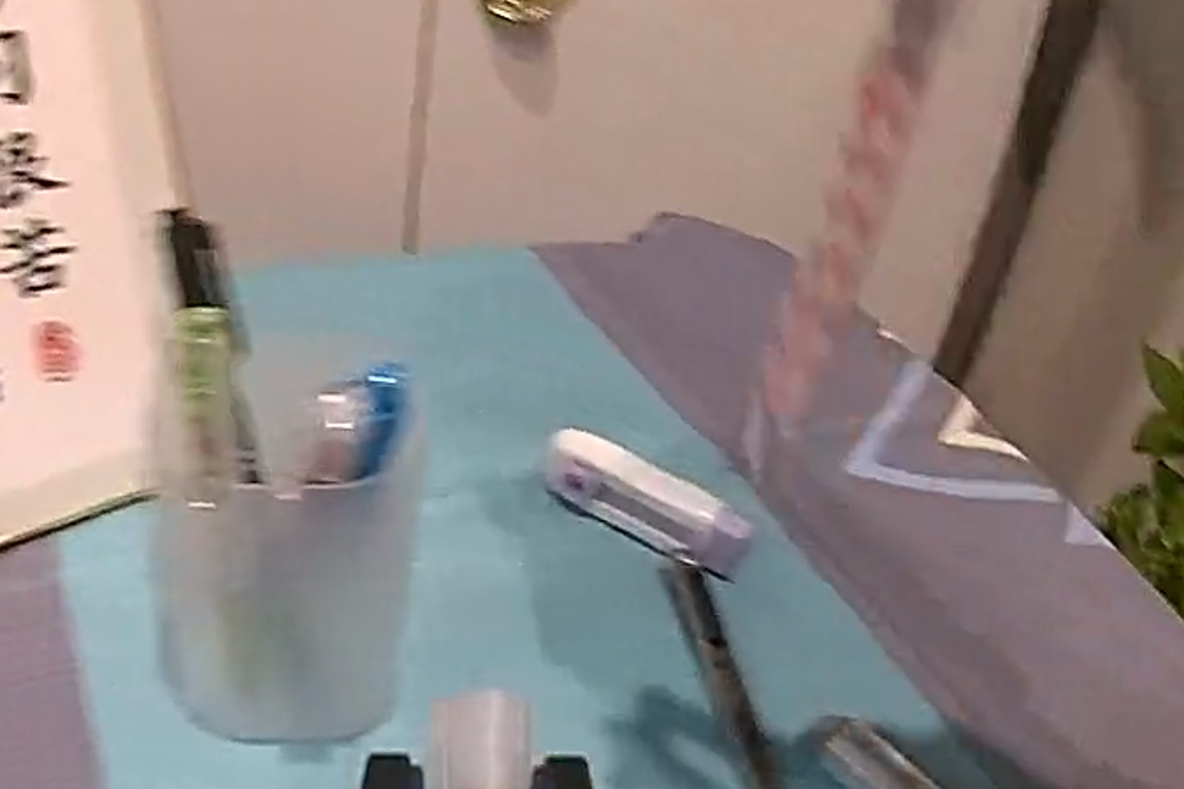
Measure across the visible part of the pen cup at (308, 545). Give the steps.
Physical span ≈ 6.4 cm
Edge pixels: (153, 541), (411, 549)
Span in pixels = √((411 - 153)² + (549 - 541)²) = 258 px
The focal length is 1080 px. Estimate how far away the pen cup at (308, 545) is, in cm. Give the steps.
Depth = focal length · physical span / span in pixels = 1080 · 6.4 / 258 = 26.8 cm
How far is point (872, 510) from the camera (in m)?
0.409
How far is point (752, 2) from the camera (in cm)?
69.1
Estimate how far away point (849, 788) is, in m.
0.301
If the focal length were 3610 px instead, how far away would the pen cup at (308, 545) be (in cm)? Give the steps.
Depth = focal length · physical span / span in pixels = 3610 · 6.4 / 258 = 89.6 cm
